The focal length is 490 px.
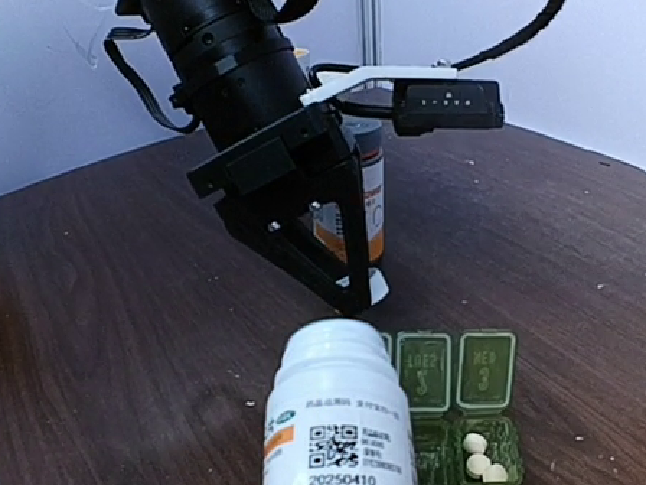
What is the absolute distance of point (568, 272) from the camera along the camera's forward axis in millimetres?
351

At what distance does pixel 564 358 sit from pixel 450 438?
0.356 ft

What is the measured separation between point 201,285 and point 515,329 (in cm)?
22.9

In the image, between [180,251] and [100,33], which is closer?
[180,251]

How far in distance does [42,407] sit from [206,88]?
0.702ft

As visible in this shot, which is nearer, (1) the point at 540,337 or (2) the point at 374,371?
(2) the point at 374,371

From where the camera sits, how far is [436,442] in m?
0.216

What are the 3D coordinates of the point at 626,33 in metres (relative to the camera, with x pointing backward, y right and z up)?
(-0.502, 0.383, 0.269)

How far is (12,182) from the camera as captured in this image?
629 millimetres

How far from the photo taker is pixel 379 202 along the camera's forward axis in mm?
353

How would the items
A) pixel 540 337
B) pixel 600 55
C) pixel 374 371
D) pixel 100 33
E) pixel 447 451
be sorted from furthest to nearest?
1. pixel 100 33
2. pixel 600 55
3. pixel 540 337
4. pixel 447 451
5. pixel 374 371

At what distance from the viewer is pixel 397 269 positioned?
36.9cm

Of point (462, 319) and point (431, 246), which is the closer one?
point (462, 319)

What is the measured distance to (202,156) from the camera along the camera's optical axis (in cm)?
61.2

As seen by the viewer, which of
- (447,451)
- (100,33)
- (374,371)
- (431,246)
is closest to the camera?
(374,371)

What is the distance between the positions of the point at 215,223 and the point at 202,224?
13 mm

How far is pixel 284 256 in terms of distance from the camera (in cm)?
23.2

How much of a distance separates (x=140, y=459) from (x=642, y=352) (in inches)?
12.23

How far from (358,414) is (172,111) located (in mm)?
741

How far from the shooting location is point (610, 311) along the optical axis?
1.006 feet

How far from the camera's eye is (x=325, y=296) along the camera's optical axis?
0.244 m

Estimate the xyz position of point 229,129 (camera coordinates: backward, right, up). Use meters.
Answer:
(-0.218, -0.043, 0.052)

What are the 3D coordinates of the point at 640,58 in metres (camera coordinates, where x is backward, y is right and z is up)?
(-0.498, 0.399, 0.236)
